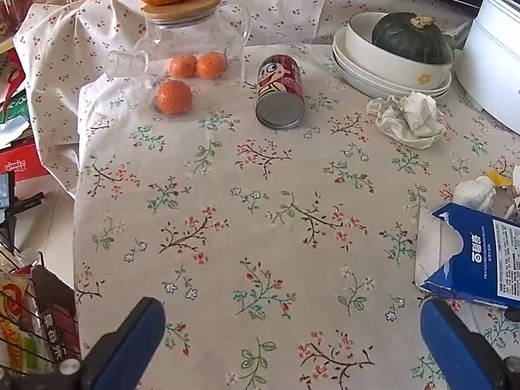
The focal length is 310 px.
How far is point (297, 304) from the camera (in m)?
0.221
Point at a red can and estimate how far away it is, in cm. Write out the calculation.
Location: (281, 100)
Endpoints: (257, 92), (302, 92)
Apparent size = 302 − 257 = 45 px
Actual size ≈ 4.5 cm
Depth = focal length × actual size / apparent size = 310 × 4.5 / 45 = 31.0 cm
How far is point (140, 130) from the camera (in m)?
0.302
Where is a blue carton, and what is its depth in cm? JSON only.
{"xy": [507, 264], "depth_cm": 22.1}
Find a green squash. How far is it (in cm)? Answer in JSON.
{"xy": [413, 38], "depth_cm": 29.7}
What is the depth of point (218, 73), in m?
0.357
